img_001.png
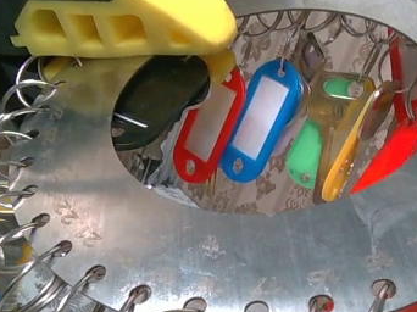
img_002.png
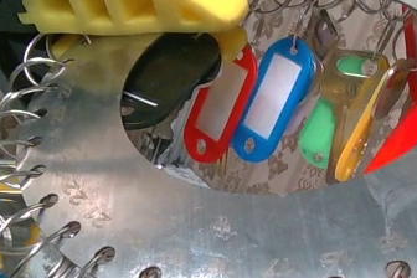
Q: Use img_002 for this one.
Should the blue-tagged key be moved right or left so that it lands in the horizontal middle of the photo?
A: Left
